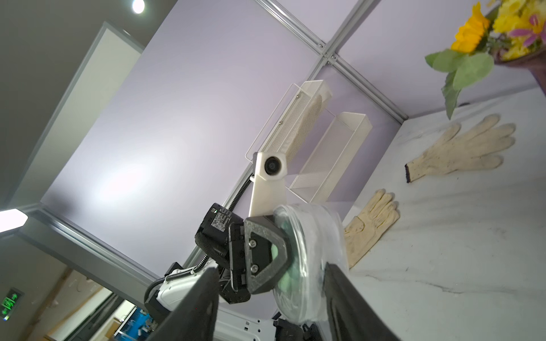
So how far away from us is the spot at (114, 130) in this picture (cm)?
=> Roughly 68.7 cm from the viewpoint.
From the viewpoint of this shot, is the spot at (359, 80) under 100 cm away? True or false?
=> True
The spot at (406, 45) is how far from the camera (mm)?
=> Maybe 539 mm.
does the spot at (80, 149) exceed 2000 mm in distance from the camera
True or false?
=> False
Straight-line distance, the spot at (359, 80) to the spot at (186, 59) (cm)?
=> I'd say 65.8 cm.
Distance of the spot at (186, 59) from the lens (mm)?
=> About 699 mm from the camera.
